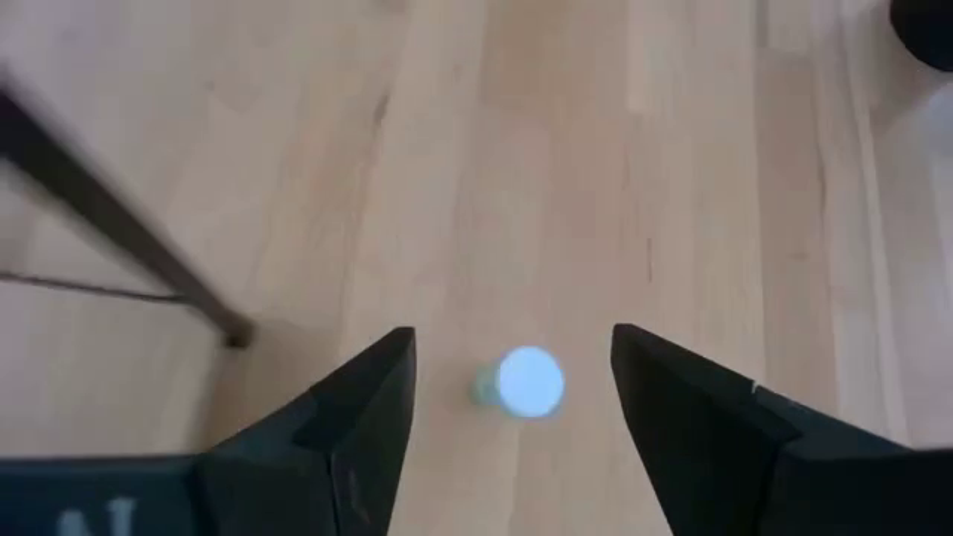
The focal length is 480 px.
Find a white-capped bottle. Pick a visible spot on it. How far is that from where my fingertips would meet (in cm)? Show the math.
Where the fingertips would meet: pixel (521, 348), depth ~ 10.9 cm
White-capped bottle: pixel (523, 381), depth ~ 18.1 cm
Ahead = object depth - fingertip depth = 18.1 - 10.9 = 7.2 cm
Right of the fingertips ~ 0.8 cm
Down from the fingertips ~ 2.5 cm
Total distance = sqrt(ahead**2 + right**2 + down**2) = sqrt(7.2**2 + 0.8**2 + 2.5**2) = 7.7 cm
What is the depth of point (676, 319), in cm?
27.3
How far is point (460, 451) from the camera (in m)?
0.23
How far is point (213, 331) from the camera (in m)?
0.18
